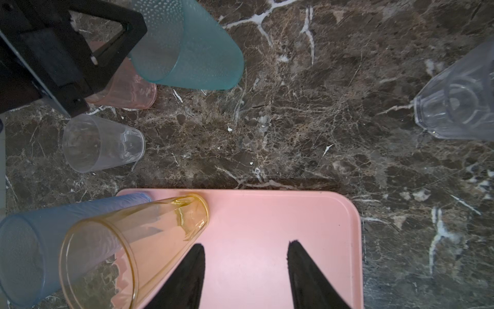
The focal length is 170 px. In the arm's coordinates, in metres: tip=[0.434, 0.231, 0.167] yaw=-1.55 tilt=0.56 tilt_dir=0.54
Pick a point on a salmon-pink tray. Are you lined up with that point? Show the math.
Salmon-pink tray: at (258, 220)
Spot straight below the gripper: (277, 194)
Offset right in the picture: about -0.027 m
Offset up in the picture: about -0.035 m
Picture right, in the arm's axes = (cos(yaw), sin(yaw)) = (cos(-1.55), sin(-1.55)) = (0.021, -1.000)
Picture up, in the arm's axes = (-sin(yaw), cos(yaw)) = (1.000, 0.021)
Move = offset right * picture right + offset up * picture up = -0.027 * (0.021, -1.000) + (-0.035) * (1.000, 0.021) = (-0.036, 0.026) m
Target = tip + move = (0.434, 0.231) + (-0.036, 0.026) = (0.398, 0.257) m
Distance to move = sqrt((-0.036)^2 + 0.026^2) = 0.044 m
Lined up (within 0.02 m)? 0.044 >= 0.02, so no
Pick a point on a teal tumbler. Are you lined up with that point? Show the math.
Teal tumbler: at (196, 63)
Spot straight below the gripper: (277, 194)
Offset right in the picture: about -0.066 m
Offset up in the picture: about 0.133 m
Picture right, in the arm's axes = (cos(yaw), sin(yaw)) = (cos(-1.55), sin(-1.55)) = (0.021, -1.000)
Picture up, in the arm's axes = (-sin(yaw), cos(yaw)) = (1.000, 0.021)
Move = offset right * picture right + offset up * picture up = -0.066 * (0.021, -1.000) + 0.133 * (1.000, 0.021) = (0.132, 0.069) m
Target = tip + move = (0.434, 0.231) + (0.132, 0.069) = (0.566, 0.300) m
Distance to move = sqrt(0.132^2 + 0.069^2) = 0.149 m
Lined up (within 0.02 m)? 0.149 >= 0.02, so no
